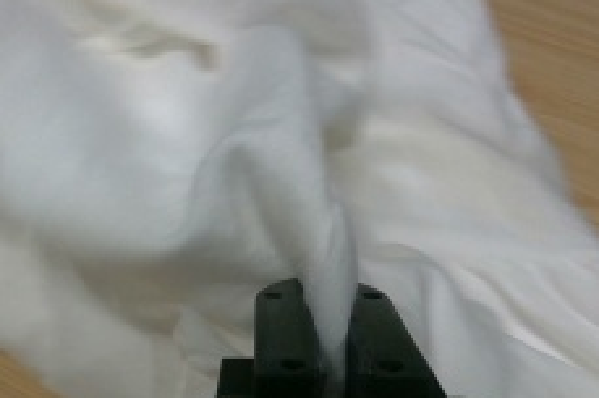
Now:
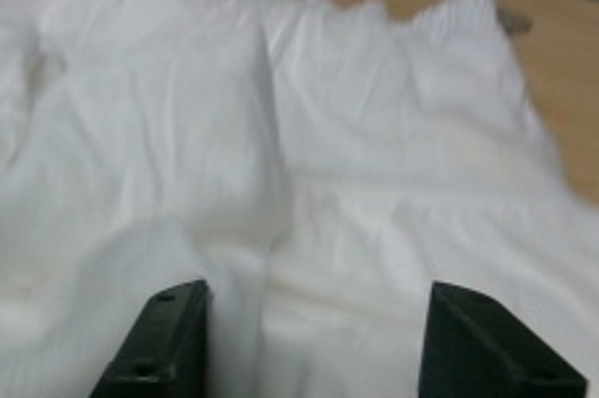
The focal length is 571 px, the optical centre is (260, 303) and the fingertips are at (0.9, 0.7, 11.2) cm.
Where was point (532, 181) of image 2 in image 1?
[543, 216]
